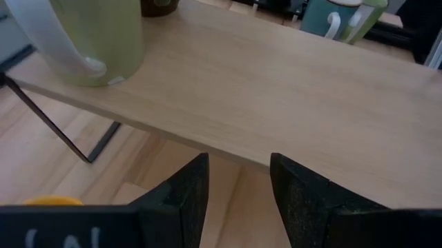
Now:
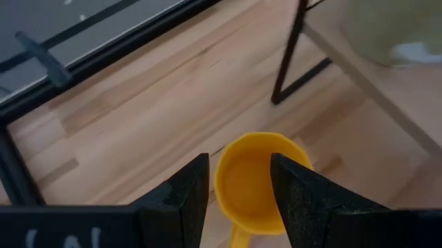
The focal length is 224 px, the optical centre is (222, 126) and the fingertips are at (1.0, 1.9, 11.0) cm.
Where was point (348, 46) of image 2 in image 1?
[61, 85]
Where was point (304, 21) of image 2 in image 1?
[9, 77]
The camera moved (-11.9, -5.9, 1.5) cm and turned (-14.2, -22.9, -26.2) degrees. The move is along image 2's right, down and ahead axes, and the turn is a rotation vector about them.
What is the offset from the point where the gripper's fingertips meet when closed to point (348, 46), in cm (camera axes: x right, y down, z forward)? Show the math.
In image 1: (61, 85)
Lens distortion: small
With the camera's turn undone = (61, 85) rotated by (14.2, 22.9, 26.2) degrees = (202, -9)
Disparity in x = 202 - 348 = -146 px
Pixels from centre = 202 - 222 = -20 px
Depth = (focal length * move right - pixels from centre * move ahead) / disparity = (224 * (-11.9) - (-20) * 1.5) / (-146) = (-2665.6 - (-30)) / (-146) = -2635.6 / (-146) = 18.1 cm
Right of the camera = (x - centre x) * depth / focal length = (348 - 222) * 18.1 / 224 = 10.2 cm
Down from the camera = (y - centre y) * depth / focal length = (46 - 126) * 18.1 / 224 = -6.5 cm
Offset = (right, down, depth) - fingertips = (10.2, -6.5, 18.1) - (1.0, 1.9, 11.0) = (9.2, -8.4, 7.1) cm
Between the fingers? no
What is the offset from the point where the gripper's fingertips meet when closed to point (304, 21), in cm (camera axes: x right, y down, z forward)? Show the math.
In image 1: (9, 77)
Lens distortion: small
With the camera's turn undone = (9, 77) rotated by (14.2, 22.9, 26.2) degrees = (168, -30)
Disparity in x = 168 - 304 = -136 px
Pixels from centre = 168 - 222 = -54 px
Depth = (focal length * move right - pixels from centre * move ahead) / disparity = (224 * (-11.9) - (-54) * 1.5) / (-136) = (-2665.6 - (-81)) / (-136) = -2584.6 / (-136) = 19.0 cm
Right of the camera = (x - centre x) * depth / focal length = (304 - 222) * 19.0 / 224 = 7.0 cm
Down from the camera = (y - centre y) * depth / focal length = (21 - 126) * 19.0 / 224 = -8.9 cm
Offset = (right, down, depth) - fingertips = (7.0, -8.9, 19.0) - (1.0, 1.9, 11.0) = (6.0, -10.8, 8.0) cm
Between the fingers? no
